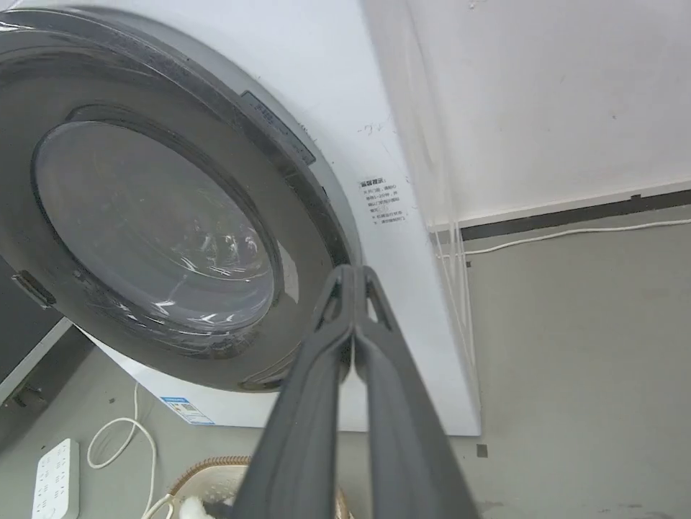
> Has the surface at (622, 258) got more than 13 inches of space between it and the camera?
Yes
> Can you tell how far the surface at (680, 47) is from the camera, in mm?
Looks like 594 millimetres.
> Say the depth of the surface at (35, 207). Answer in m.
Depth: 0.412 metres.
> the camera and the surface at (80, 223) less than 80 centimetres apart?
Yes
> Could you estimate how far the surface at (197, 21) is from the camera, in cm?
It's roughly 24.5 centimetres from the lens.
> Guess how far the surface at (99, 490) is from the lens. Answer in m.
It's 0.754 metres away.
